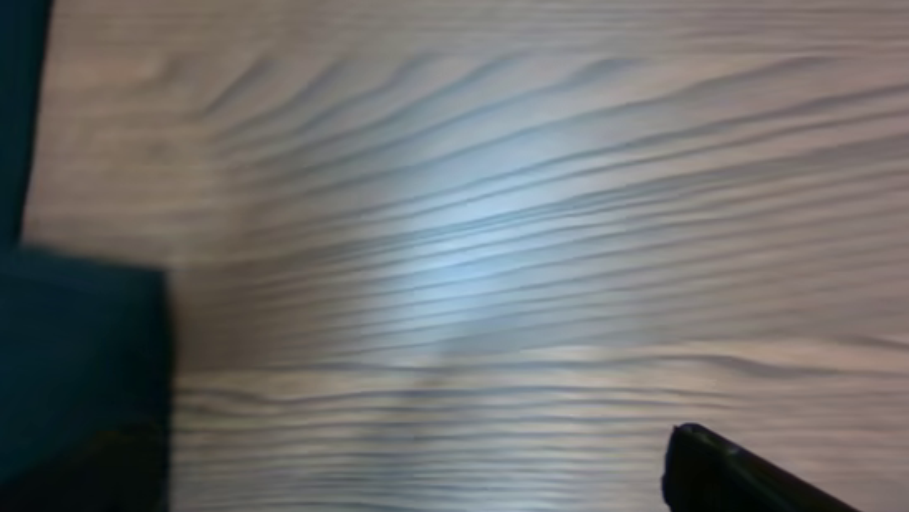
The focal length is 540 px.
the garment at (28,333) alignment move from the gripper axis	left 14.2 centimetres, then down 4.1 centimetres
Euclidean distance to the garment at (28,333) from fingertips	17.4 centimetres
